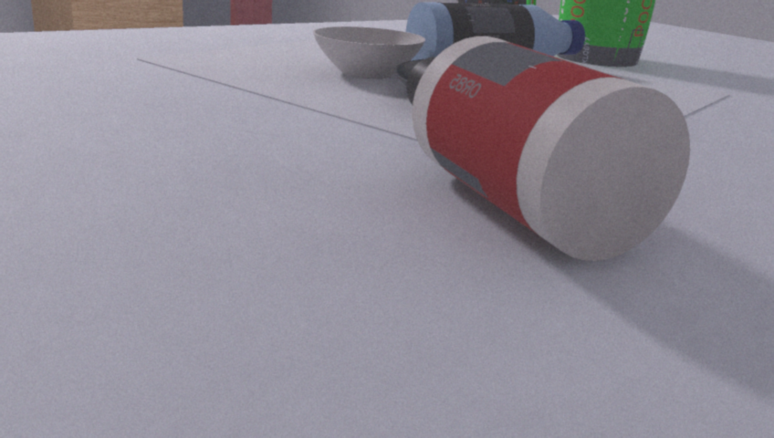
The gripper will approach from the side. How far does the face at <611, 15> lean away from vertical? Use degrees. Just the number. 2
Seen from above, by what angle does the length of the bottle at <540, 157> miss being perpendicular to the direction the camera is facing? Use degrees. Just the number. 67
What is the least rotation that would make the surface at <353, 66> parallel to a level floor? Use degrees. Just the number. 46
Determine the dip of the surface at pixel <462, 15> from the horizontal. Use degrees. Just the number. 41
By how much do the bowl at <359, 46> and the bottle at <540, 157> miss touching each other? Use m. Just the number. 0.143
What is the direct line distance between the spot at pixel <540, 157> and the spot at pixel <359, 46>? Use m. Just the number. 0.298
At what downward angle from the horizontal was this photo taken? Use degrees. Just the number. 22
